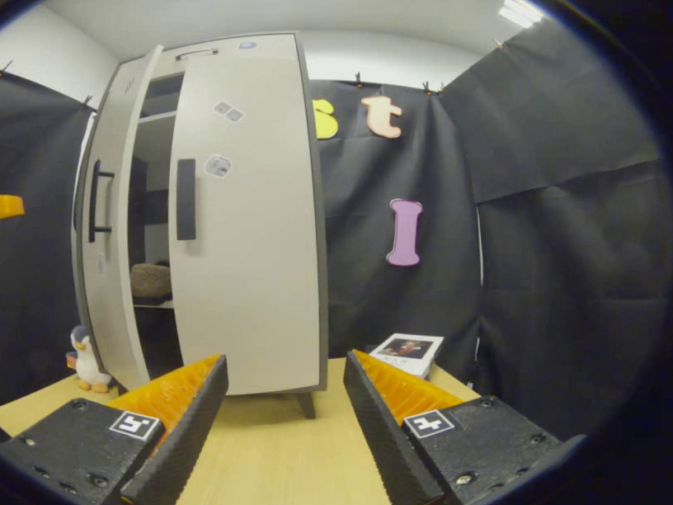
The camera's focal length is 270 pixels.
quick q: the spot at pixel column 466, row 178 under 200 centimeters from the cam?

Yes

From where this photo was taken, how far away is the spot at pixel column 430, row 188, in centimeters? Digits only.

106.4

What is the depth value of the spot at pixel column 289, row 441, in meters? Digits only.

0.400

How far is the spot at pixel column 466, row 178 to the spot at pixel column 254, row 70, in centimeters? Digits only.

98.8

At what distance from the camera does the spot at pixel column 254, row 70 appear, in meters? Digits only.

0.421

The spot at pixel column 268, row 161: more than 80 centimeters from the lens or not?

No

